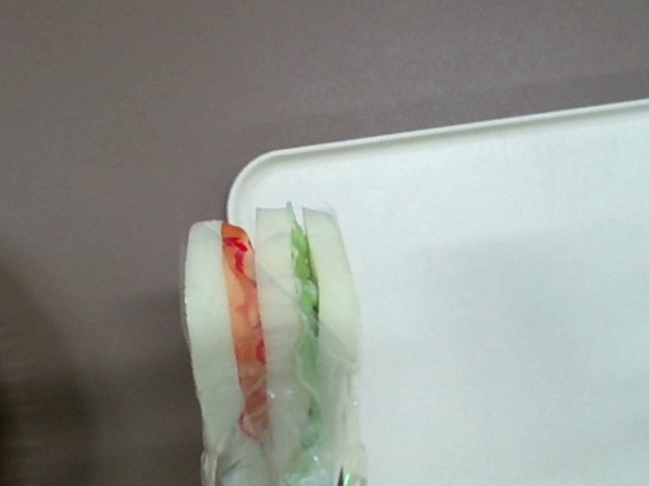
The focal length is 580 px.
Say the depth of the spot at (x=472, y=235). The camera is 335 millimeters from the spot at (x=472, y=235).
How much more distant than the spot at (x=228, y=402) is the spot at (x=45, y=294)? by 194 millimeters
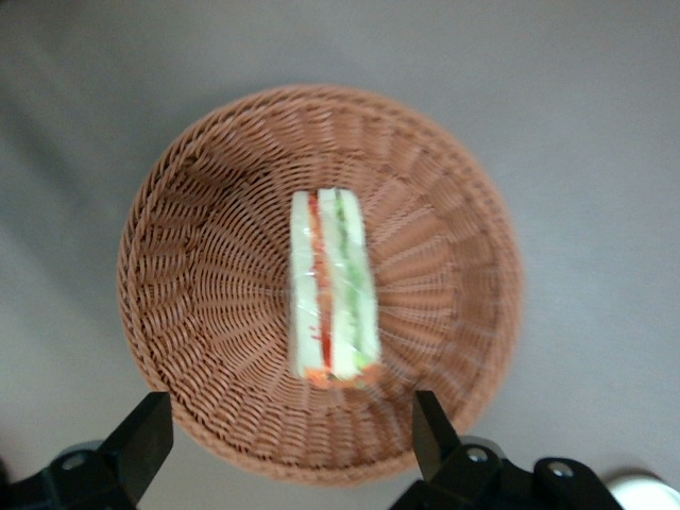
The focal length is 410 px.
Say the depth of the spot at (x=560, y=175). The camera is 310 millimeters from the spot at (x=560, y=175).
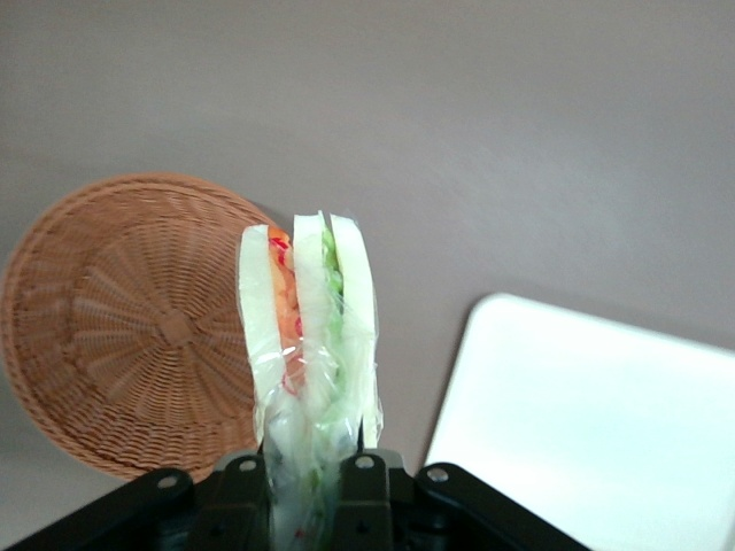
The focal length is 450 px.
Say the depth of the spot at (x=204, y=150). The camera is 435 millimeters from the spot at (x=204, y=150).
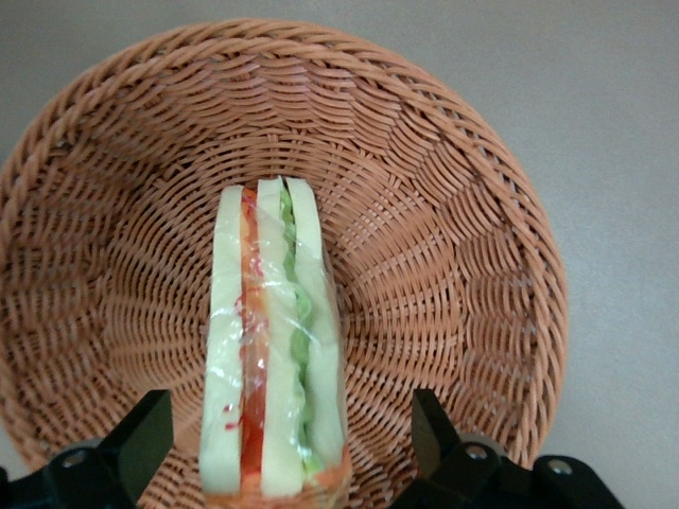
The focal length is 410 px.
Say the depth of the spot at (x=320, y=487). The camera is 127 millimeters from the spot at (x=320, y=487).
